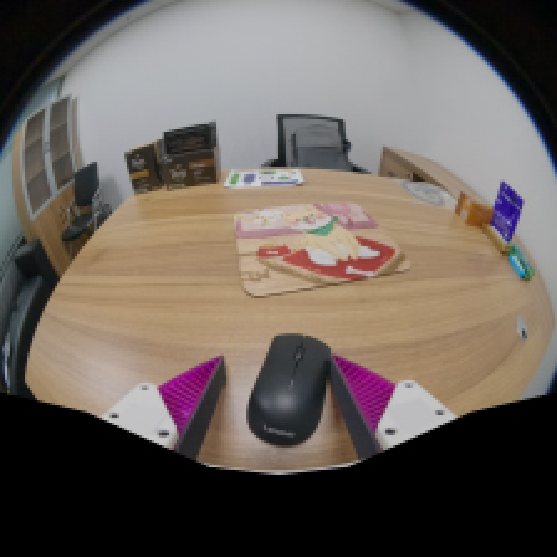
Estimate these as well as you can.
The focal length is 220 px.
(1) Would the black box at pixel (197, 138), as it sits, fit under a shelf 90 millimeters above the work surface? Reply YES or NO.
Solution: NO
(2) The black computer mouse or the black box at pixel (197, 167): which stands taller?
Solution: the black box
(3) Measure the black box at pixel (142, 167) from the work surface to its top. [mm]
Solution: 142 millimeters
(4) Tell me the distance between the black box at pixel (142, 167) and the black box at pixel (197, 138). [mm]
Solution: 186 millimeters
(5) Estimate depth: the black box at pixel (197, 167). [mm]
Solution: 478 millimeters
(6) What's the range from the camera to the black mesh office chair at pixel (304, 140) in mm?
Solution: 1043 millimeters
